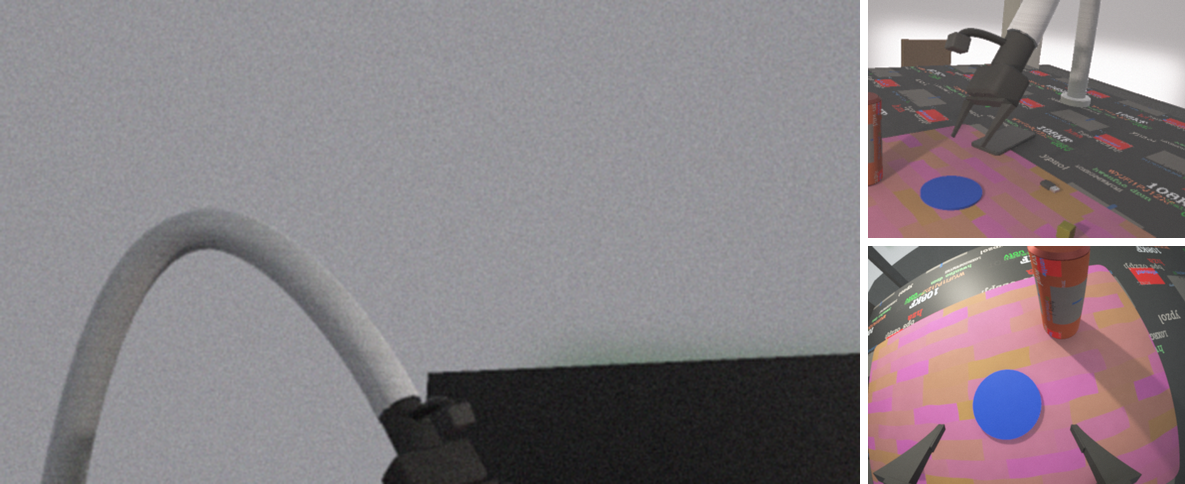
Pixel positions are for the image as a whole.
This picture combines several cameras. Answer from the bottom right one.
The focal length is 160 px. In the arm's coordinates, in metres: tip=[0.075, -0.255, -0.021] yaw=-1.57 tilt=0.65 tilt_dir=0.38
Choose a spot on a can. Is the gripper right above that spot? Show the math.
Can: at (1060, 286)
Going straight down, the gripper lands at: (1022, 426)
Error right in the image ≈ 0.054 m
Error up in the image ≈ 0.111 m
Image right, in the arm's axes = (cos(yaw), sin(yaw)) = (cos(-1.57), sin(-1.57)) = (0.001, -1.000)
Image up, in the arm's axes = (-sin(yaw), cos(yaw)) = (1.000, 0.001)
Move = error right × image right + error up × image up = 0.054 × (0.001, -1.000) + 0.111 × (1.000, 0.001) = (0.111, -0.054) m
Target = tip + move = (0.075, -0.255) + (0.111, -0.054) = (0.186, -0.309) m
Distance to move = √(0.111² + (-0.054)²) = 0.123 m
Lined up (within 0.02 m)? 0.123 ≥ 0.02, so no
